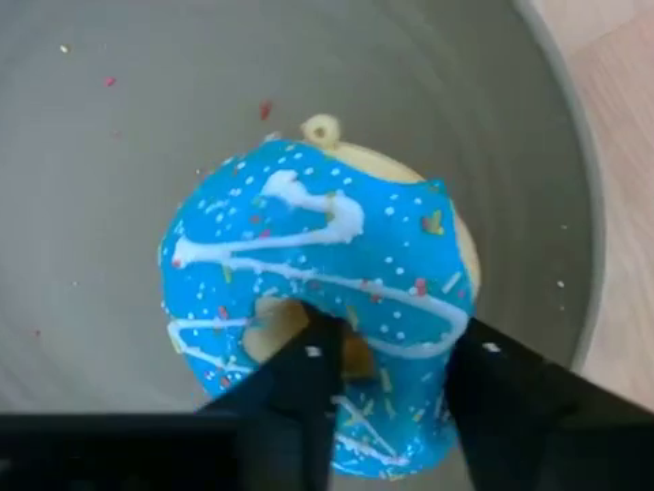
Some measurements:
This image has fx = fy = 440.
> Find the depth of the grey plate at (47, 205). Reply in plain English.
About 13.0 cm.
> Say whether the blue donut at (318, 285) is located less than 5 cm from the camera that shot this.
no
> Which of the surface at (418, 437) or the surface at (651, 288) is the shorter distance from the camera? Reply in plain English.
The surface at (418, 437), I think.
